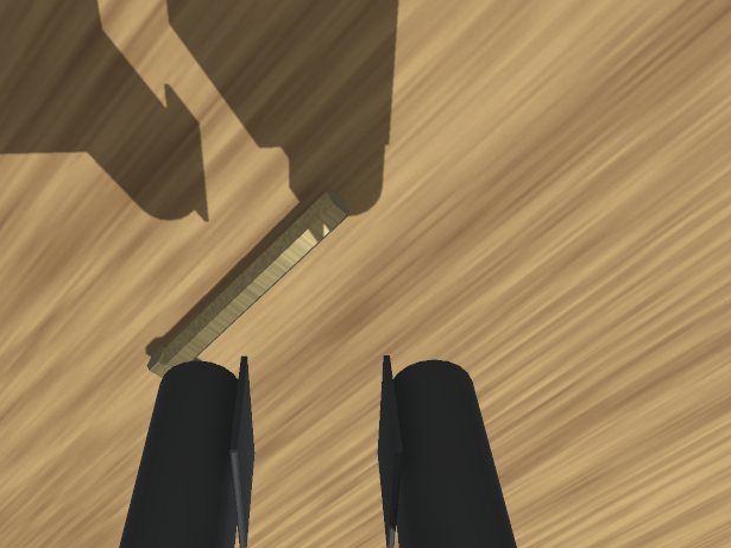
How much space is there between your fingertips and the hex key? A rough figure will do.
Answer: 43 millimeters
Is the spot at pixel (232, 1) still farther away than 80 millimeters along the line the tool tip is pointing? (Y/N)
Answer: N
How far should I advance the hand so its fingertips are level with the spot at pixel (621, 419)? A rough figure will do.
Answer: 50 millimeters
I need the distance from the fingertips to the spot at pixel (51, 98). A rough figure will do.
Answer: 74 millimeters
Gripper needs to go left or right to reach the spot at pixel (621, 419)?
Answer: right
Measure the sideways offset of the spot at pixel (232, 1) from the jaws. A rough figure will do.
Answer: left by 15 millimeters
